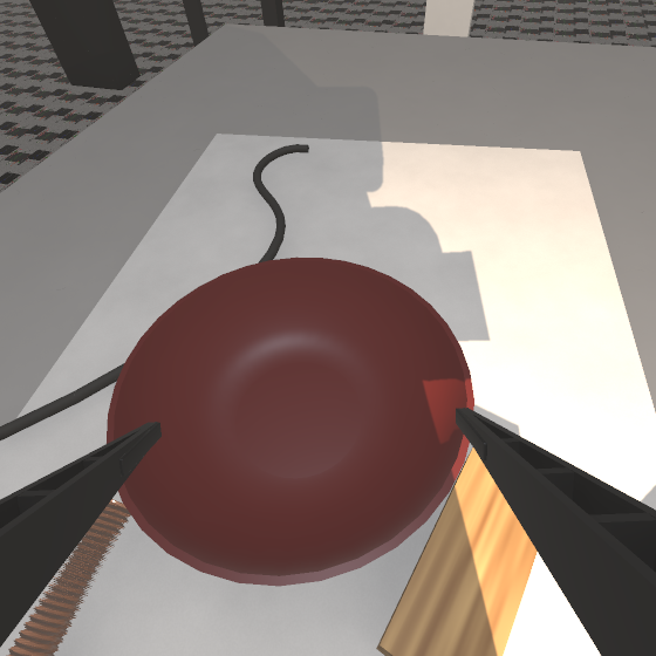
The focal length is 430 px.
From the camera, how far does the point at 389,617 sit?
17.1 centimetres

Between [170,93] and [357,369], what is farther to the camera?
[170,93]

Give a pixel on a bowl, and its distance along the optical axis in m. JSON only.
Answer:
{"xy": [292, 421], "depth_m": 0.222}

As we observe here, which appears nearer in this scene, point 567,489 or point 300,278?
point 567,489

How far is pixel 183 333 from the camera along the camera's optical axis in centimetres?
23.3

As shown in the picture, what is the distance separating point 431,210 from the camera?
33.0 centimetres

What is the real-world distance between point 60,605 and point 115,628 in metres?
0.03

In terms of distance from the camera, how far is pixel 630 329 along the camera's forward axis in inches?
9.85

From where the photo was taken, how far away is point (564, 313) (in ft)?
0.85

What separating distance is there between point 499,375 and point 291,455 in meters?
0.12

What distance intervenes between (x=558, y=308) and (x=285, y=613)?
22.3 cm

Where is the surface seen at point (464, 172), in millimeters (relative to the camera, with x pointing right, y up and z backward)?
(114, 130, -358)

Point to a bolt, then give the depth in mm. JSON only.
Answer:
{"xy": [69, 586], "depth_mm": 164}

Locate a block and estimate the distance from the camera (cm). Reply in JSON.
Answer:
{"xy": [464, 575], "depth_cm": 14.7}

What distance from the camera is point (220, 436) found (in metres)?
0.22

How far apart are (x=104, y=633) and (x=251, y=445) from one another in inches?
3.65

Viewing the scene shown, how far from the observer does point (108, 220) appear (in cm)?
34.8

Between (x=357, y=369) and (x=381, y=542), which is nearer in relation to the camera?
(x=381, y=542)

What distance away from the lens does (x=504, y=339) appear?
0.25 meters

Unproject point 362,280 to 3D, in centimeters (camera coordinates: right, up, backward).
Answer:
(1.9, 2.7, -24.1)
